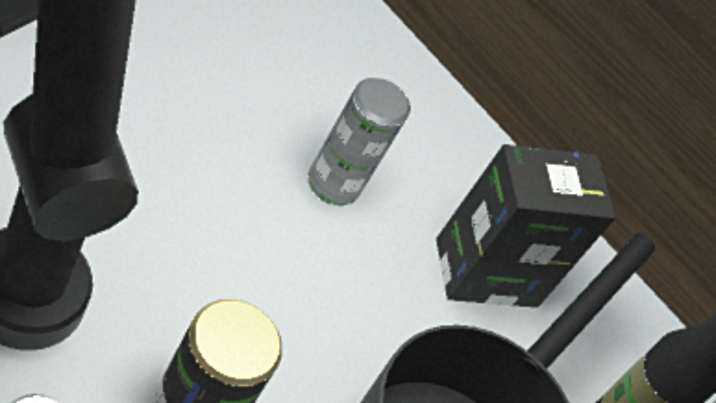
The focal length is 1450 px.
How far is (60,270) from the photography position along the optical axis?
1.109m

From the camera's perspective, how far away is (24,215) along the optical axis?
1.058 meters

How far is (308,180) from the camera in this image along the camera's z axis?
135.5cm

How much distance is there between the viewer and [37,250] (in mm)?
1079

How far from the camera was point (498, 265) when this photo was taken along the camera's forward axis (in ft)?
4.254

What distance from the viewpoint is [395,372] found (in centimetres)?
123.0
